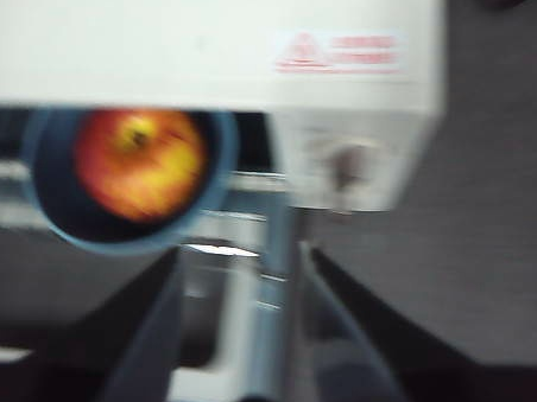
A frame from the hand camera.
Q: To line up with the bowl at pixel (45, 185), should the gripper sidestep left or right?
A: left
Q: Would a person carrying the apple over to the bowl at pixel (45, 185) have to move it toward the right or the left side of the photo?
A: left
Q: i'm wondering: would 4 inches forward take the fingertips past the bowl at pixel (45, 185)? (Y/N)
A: N
